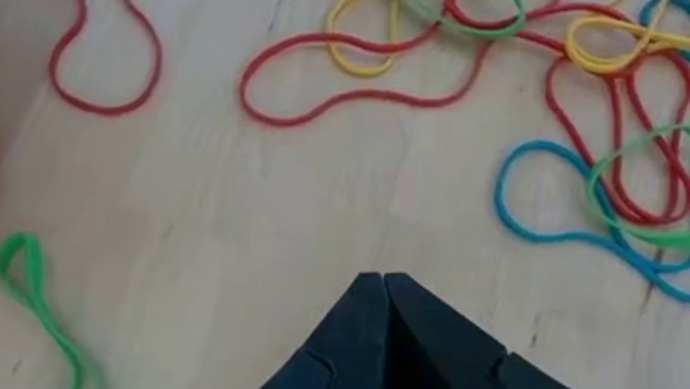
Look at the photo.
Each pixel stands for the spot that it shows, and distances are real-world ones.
How much is the distance from the spot at pixel (x=443, y=146) to the spot at pixel (x=48, y=384)? roughly 16.2 cm
What depth would a depth sensor at the camera report for the spot at pixel (x=393, y=78)? roughly 23.5 cm
Taking depth into account, what's the distance between the spot at pixel (x=393, y=78) and the spot at pixel (x=622, y=329)? roughly 12.3 cm
